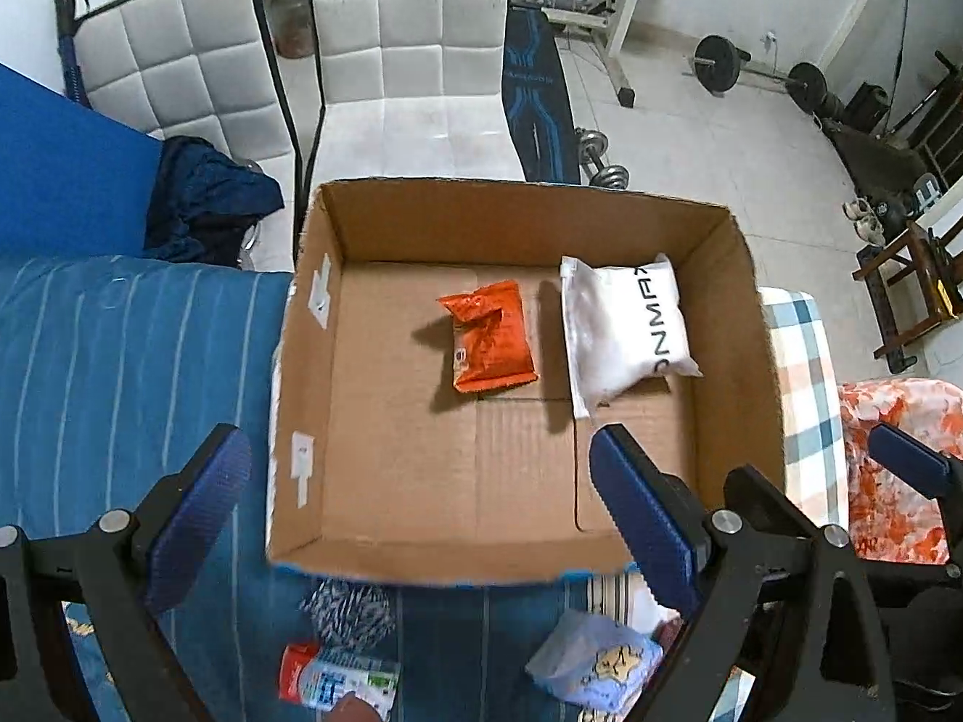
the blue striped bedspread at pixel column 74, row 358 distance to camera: 0.363m
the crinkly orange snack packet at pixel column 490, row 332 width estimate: 0.056m
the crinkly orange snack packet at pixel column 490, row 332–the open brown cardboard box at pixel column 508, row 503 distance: 0.140m
